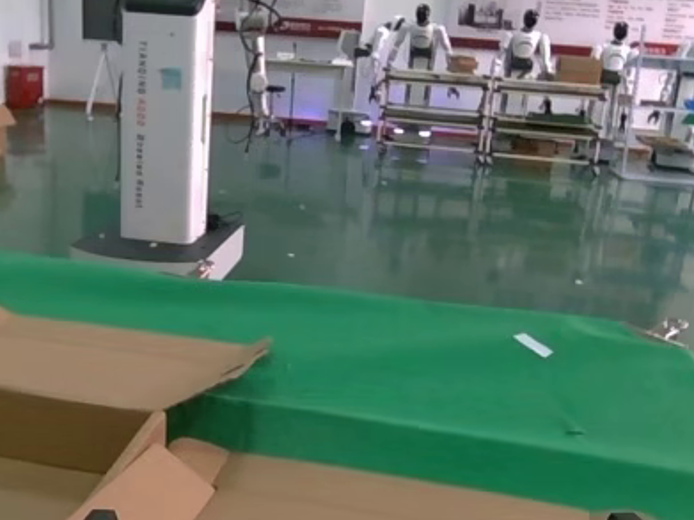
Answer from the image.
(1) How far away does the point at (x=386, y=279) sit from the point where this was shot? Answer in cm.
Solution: 320.6 cm.
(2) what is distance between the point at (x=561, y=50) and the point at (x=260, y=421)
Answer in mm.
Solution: Just about 6290 mm.
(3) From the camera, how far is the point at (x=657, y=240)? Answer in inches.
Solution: Maybe 163.2 in.
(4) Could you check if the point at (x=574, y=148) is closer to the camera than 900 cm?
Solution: Yes.
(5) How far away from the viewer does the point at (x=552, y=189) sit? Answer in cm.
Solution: I'd say 519.7 cm.
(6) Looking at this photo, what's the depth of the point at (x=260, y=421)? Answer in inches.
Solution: I'd estimate 20.8 in.
